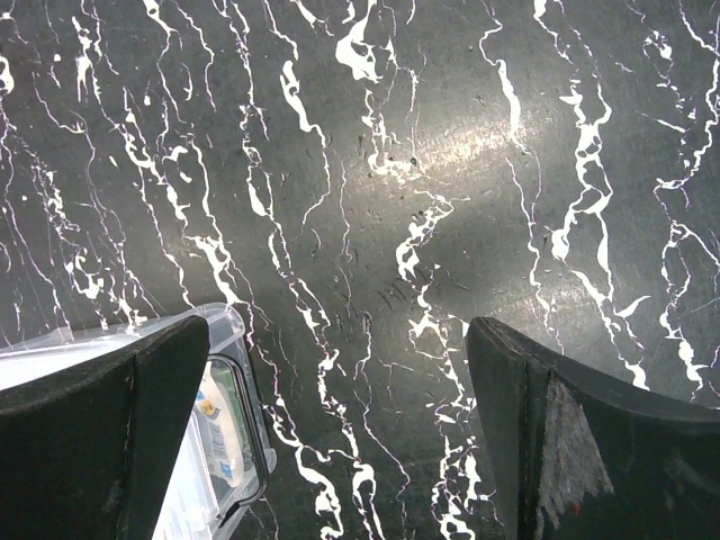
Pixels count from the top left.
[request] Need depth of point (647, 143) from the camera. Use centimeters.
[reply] Approximately 28.1 centimeters
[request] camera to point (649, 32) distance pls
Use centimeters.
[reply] Approximately 27.0 centimeters
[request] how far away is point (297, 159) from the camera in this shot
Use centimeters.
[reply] Approximately 33.4 centimeters
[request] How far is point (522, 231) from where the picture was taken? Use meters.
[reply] Approximately 0.307 meters
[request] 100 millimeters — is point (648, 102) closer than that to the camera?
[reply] No
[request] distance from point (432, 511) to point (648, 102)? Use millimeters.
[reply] Approximately 337 millimeters
